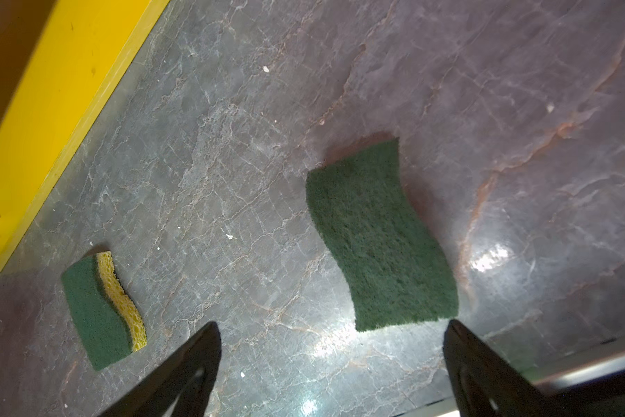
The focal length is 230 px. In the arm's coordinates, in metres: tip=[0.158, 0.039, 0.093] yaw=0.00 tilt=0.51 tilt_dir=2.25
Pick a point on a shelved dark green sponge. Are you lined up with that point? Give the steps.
Shelved dark green sponge: at (387, 254)
Spot straight below the gripper: (362, 278)
Gap right in the image ≈ 0.016 m
Gap up in the image ≈ 0.017 m
Image right, in the arm's axes = (cos(yaw), sin(yaw)) = (cos(0.00), sin(0.00)) = (1.000, 0.000)
Image up, in the arm's axes = (-sin(yaw), cos(yaw)) = (0.000, 1.000)
Move = gap right × image right + gap up × image up = 0.016 × (1.000, 0.000) + 0.017 × (0.000, 1.000) = (0.016, 0.017) m
New position = tip + move = (0.158, 0.039) + (0.016, 0.017) = (0.174, 0.056) m
Length of the move = √(0.016² + 0.017²) = 0.023 m
Lined up (within 0.02 m)? 0.023 ≥ 0.02, so no
